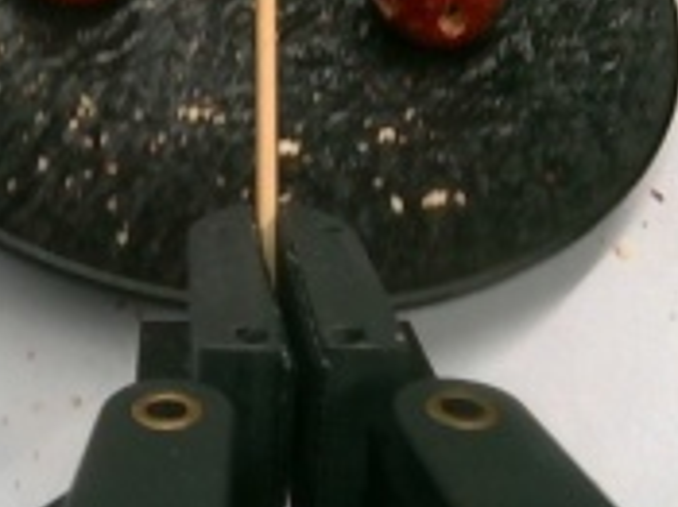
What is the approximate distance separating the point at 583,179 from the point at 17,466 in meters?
0.13

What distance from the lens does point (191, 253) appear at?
0.308ft

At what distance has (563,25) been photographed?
0.22 m

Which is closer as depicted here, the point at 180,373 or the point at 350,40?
the point at 180,373

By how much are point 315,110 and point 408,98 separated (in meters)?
0.02

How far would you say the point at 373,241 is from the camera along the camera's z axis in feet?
0.55

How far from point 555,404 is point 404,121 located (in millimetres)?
68

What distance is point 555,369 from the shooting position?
18.5cm

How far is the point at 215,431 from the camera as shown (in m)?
0.07

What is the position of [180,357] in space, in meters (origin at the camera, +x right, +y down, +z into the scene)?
(-0.016, 0.011, 0.085)

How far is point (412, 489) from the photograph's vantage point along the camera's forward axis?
0.07 meters

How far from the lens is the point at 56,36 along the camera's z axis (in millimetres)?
186

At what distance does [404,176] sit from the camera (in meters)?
0.18

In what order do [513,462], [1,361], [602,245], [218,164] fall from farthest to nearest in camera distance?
[602,245]
[218,164]
[1,361]
[513,462]

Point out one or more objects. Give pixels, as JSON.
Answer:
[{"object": "skewer", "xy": [269, 13]}]

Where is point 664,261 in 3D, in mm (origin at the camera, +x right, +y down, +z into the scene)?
(72, 2, 207)

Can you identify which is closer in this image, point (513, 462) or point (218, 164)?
point (513, 462)

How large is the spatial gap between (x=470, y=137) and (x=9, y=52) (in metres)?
0.10
